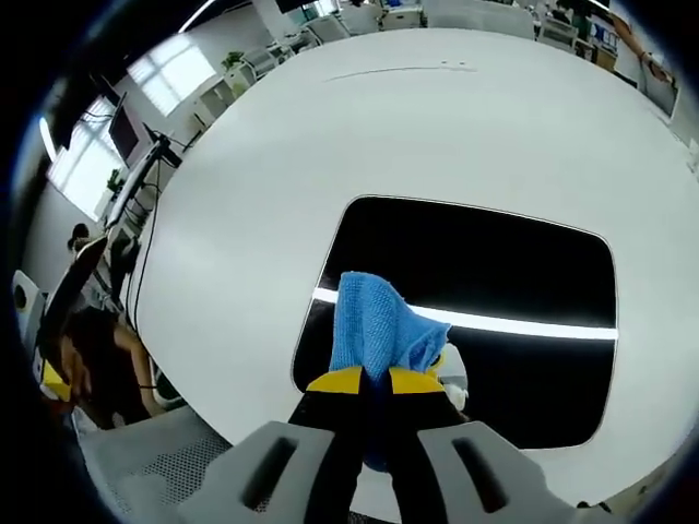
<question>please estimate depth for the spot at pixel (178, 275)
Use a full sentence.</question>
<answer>The camera is separated from the spot at pixel (178, 275) by 24.3 cm.</answer>
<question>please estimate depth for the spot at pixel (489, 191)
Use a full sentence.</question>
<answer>The camera is separated from the spot at pixel (489, 191) by 16.3 cm.</answer>
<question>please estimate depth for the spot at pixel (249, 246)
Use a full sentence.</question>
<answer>The camera is separated from the spot at pixel (249, 246) by 21.4 cm.</answer>
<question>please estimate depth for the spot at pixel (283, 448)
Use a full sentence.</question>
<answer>The camera is separated from the spot at pixel (283, 448) by 5.0 cm.</answer>
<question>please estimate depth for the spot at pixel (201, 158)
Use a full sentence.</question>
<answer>The camera is separated from the spot at pixel (201, 158) by 40.4 cm.</answer>
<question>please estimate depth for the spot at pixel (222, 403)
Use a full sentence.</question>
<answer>The camera is separated from the spot at pixel (222, 403) by 15.3 cm.</answer>
